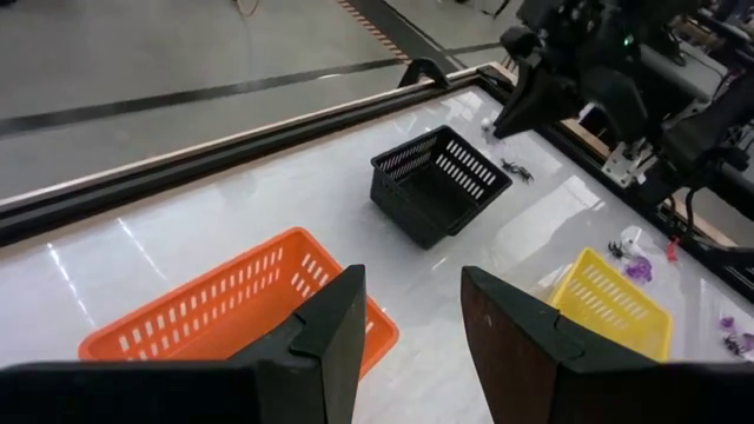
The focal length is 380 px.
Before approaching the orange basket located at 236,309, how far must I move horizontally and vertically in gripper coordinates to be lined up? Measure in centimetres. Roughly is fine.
The in-plane displacement from the gripper axis to the orange basket located at 236,309 amounts to 12 centimetres to the left and 11 centimetres down.

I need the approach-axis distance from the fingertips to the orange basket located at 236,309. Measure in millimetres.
146 millimetres along the approach axis.

